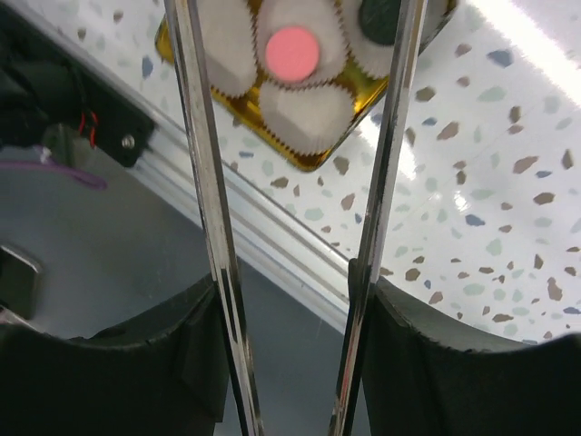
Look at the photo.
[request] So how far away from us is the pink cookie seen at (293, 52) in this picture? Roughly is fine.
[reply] 29 cm
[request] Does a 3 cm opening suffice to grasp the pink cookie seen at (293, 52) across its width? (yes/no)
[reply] no
